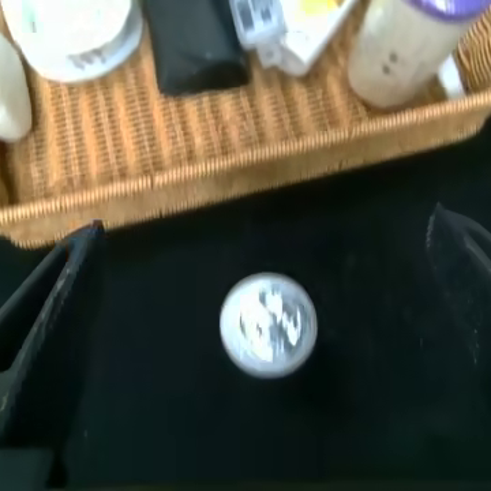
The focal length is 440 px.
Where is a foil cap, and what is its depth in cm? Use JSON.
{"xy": [269, 323], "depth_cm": 18.7}
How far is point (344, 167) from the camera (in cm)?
34.6
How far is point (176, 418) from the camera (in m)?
0.309
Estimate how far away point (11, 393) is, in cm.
7.2
